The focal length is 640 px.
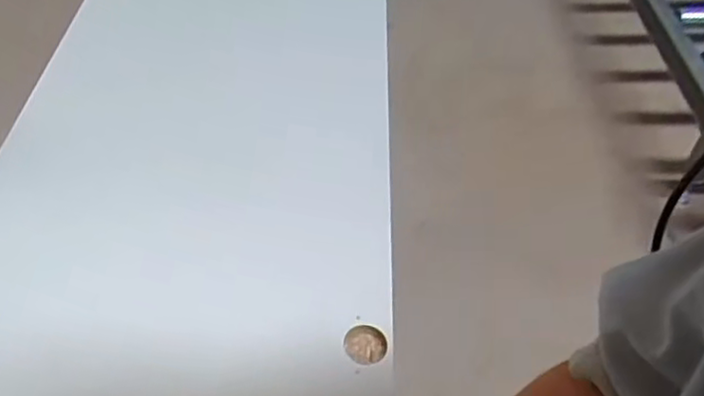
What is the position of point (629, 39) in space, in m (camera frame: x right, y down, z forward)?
(0.921, -0.537, 2.266)

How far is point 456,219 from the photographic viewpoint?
2119 mm

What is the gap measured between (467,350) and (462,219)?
41.6 centimetres

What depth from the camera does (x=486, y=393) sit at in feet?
7.124

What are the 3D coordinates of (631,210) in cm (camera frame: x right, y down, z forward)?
(84.3, 3.5, 209.5)

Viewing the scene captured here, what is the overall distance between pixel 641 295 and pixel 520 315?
6.237 ft

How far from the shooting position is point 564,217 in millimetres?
2087

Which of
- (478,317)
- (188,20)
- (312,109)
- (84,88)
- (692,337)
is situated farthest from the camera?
(478,317)

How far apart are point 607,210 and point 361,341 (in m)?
1.715

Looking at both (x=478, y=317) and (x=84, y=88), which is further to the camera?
(x=478, y=317)

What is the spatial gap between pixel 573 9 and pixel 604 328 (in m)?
2.297

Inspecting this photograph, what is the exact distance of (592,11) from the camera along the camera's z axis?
7.910 ft

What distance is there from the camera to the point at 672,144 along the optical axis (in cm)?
198.4

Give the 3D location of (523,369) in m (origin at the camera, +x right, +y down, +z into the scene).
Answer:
(0.542, 0.549, 2.195)

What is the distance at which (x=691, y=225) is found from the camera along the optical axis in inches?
68.64

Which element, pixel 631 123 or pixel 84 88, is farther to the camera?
pixel 631 123

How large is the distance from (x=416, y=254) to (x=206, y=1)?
121.7 cm

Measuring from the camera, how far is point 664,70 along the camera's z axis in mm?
2183

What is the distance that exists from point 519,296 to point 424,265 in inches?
12.61

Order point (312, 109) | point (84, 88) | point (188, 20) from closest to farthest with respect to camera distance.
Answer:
point (84, 88) < point (188, 20) < point (312, 109)

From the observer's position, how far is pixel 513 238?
2.127 meters

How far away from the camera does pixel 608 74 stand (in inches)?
85.02
